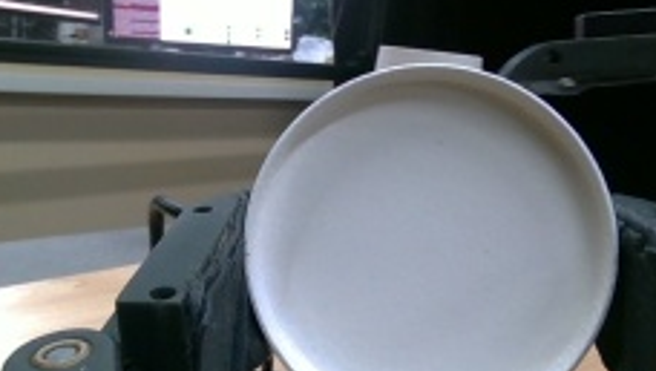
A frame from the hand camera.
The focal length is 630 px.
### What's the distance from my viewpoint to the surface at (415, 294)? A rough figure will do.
9 cm

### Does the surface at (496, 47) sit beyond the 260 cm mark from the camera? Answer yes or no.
no

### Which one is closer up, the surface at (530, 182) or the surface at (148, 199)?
the surface at (530, 182)

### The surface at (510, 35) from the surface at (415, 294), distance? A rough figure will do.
139 cm

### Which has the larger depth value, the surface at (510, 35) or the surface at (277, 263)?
the surface at (510, 35)

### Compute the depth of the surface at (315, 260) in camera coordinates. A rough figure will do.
10 cm

